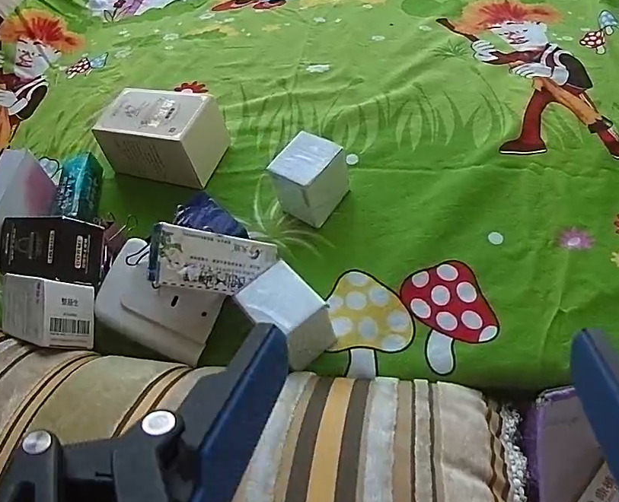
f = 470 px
pixel (244, 363) camera range: 0.103 m
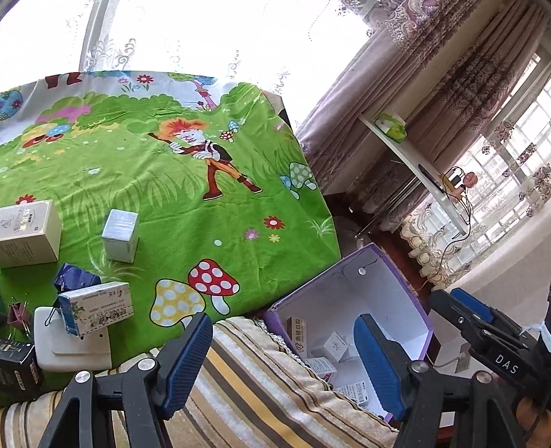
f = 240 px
pixel (101, 106) camera range: 0.391 m
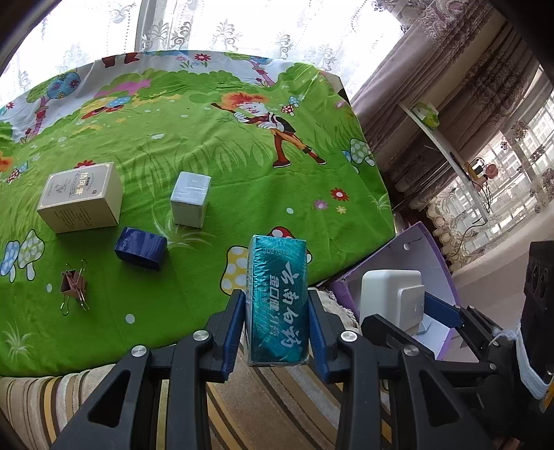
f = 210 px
pixel (159, 129) camera range: 0.275 m
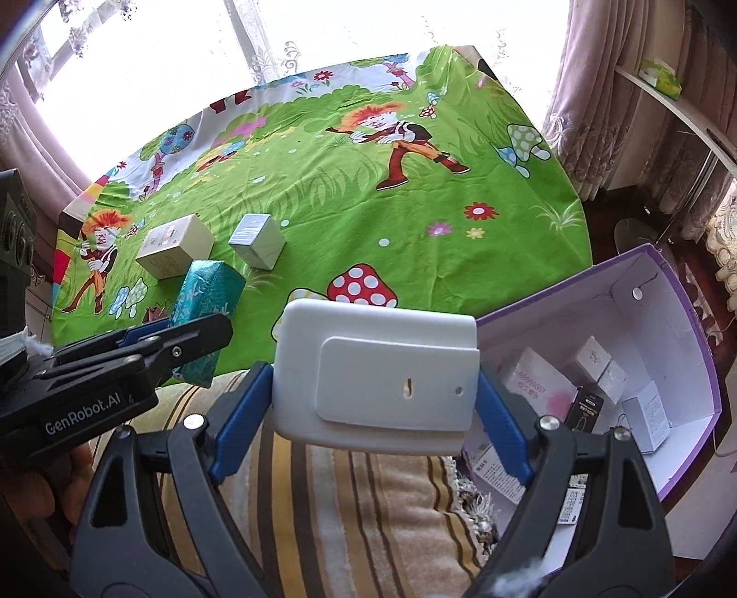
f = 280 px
pixel (383, 135) camera range: 0.382 m
